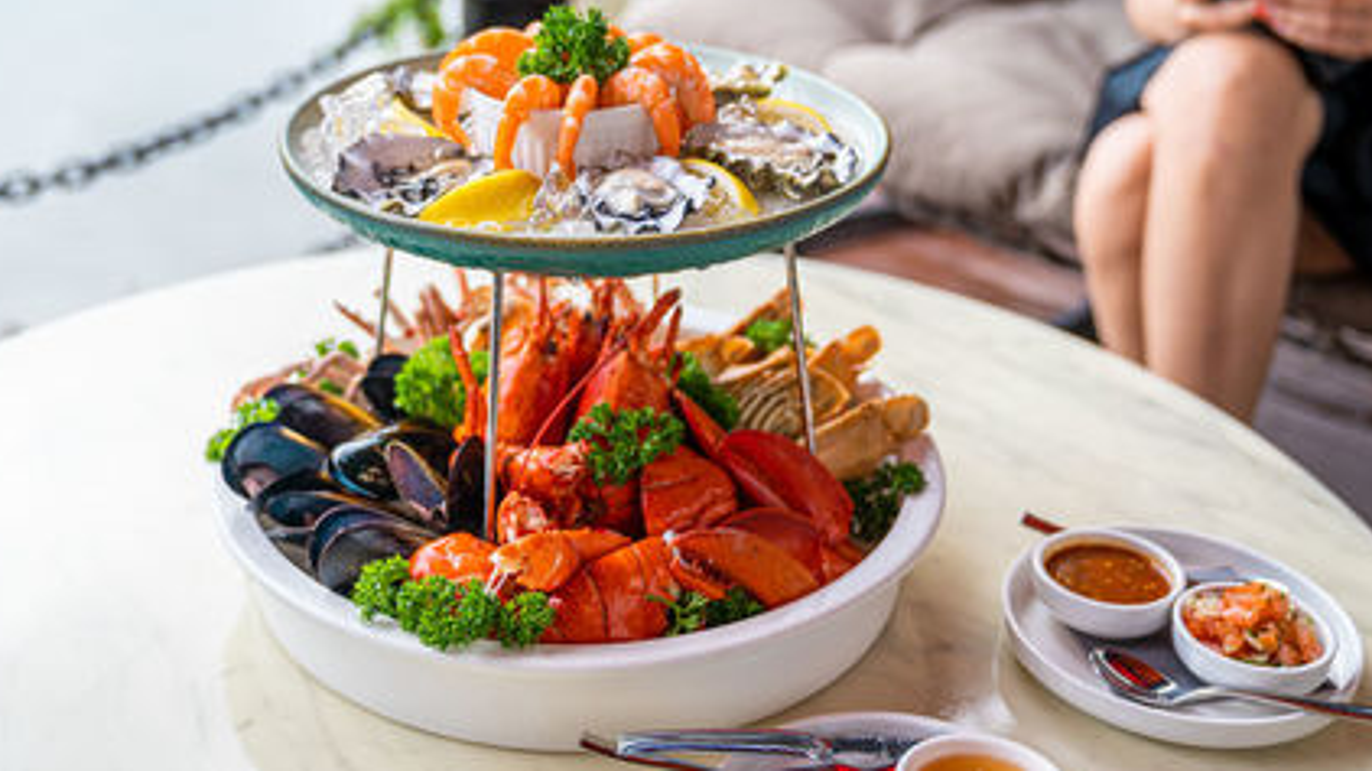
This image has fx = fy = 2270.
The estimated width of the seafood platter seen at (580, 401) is 38.7 centimeters.
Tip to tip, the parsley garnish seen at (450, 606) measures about 10.0 centimeters.
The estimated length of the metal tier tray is 27.3 centimeters.
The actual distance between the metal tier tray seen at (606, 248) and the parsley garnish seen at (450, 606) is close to 20.0 centimeters.
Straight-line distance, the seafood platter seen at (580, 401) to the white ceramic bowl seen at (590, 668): 20.6 centimeters.
